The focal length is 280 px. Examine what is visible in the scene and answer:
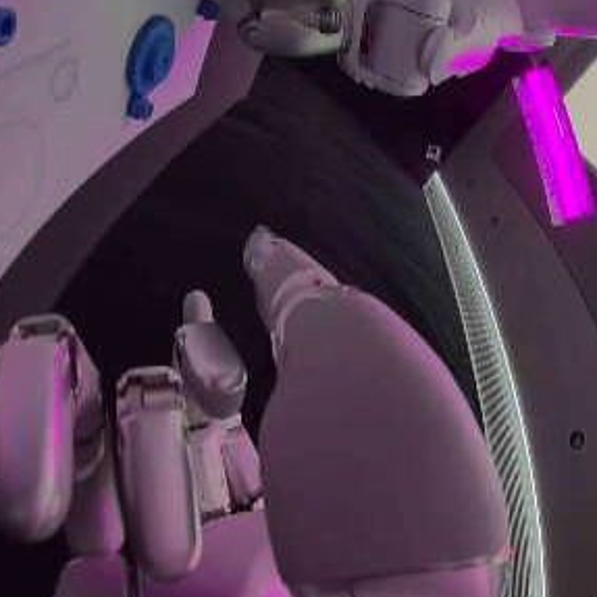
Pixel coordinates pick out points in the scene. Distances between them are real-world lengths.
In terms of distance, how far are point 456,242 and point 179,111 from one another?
84.01 inches

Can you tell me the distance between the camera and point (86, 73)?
14.4cm

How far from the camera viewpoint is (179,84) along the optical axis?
30.7 cm

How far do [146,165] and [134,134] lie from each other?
0.313 ft

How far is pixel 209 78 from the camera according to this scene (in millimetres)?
398

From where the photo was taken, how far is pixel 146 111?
0.743ft

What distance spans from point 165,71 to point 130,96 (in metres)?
0.037

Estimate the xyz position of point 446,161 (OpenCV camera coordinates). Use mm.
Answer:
(1518, -1163, 2619)

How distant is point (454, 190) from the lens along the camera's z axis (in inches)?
93.10

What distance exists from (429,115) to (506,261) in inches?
56.05

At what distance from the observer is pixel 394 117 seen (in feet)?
7.980

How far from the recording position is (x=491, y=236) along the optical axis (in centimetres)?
180.7

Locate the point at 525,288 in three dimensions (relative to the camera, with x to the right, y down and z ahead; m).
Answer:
(1.391, -0.096, 1.431)

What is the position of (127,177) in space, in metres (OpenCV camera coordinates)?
(-0.210, -0.128, 0.307)

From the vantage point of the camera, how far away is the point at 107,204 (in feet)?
0.927

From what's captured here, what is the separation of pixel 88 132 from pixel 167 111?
15.8cm

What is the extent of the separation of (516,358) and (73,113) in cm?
188.9

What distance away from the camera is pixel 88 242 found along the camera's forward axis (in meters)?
0.270
